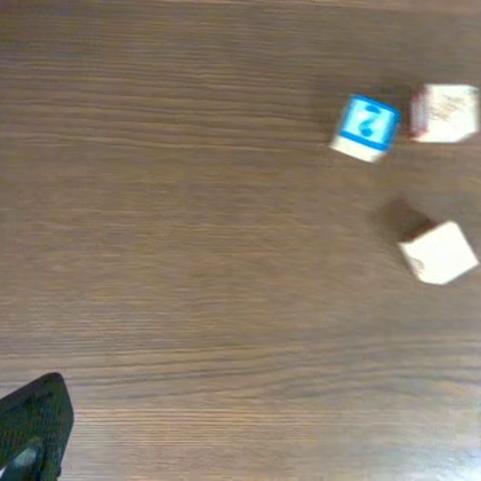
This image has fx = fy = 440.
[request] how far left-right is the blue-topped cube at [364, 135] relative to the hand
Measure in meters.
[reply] Right by 0.049 m.
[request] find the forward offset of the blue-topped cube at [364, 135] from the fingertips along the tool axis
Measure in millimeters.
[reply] 205 mm.
